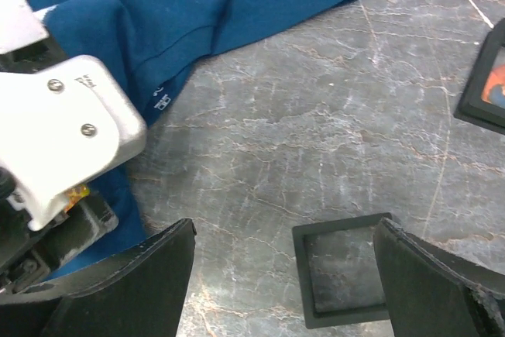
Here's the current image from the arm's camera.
how far forward along the approach axis is the garment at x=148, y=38 relative to the finger tips
Use cm. Digits only. Answer: 18.4
To get my fingers lined up with the garment, which way and how far do I move sideways? Use cm. Answer: 11.2 left
